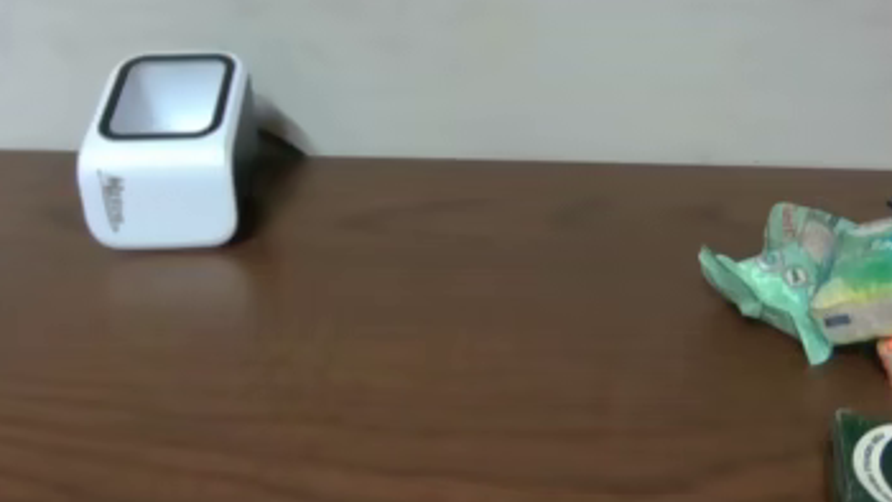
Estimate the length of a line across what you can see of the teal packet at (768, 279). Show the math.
Physical span: about 5.7 cm
Edge pixels: (705, 272), (816, 285)
Span in pixels = sqrt((816 - 705)^2 + (285 - 272)^2) = 112 px
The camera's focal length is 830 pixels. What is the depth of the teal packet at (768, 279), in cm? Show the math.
Depth = focal length * physical span / span in pixels = 830 * 5.7 / 112 = 42.2 cm
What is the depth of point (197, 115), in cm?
50.1
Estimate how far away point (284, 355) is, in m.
0.410
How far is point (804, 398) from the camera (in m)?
0.387
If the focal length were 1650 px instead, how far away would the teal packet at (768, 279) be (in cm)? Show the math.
Depth = focal length * physical span / span in pixels = 1650 * 5.7 / 112 = 84.0 cm
